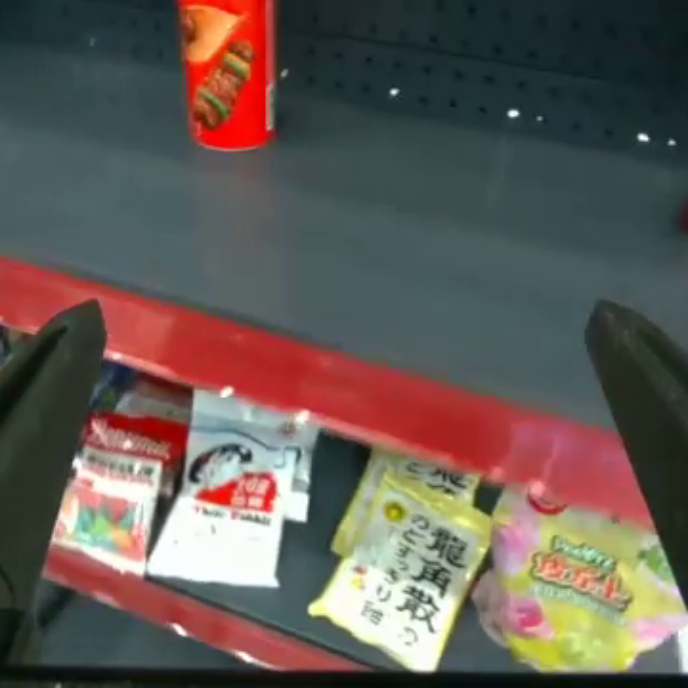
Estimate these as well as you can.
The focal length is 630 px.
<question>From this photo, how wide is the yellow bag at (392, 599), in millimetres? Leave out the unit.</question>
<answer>124</answer>
